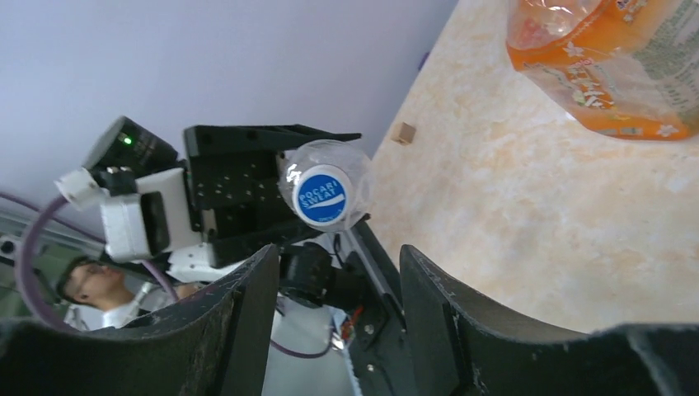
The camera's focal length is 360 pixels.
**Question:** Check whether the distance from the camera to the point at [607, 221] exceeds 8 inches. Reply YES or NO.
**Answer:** YES

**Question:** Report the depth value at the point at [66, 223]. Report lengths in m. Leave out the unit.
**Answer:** 0.746

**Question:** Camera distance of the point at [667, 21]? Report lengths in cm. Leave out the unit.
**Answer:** 20.0

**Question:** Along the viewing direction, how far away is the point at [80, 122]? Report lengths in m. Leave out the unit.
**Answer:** 0.675

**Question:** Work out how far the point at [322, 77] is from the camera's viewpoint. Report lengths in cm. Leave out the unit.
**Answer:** 75.7

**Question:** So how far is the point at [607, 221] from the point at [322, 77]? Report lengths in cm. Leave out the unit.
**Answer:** 60.3

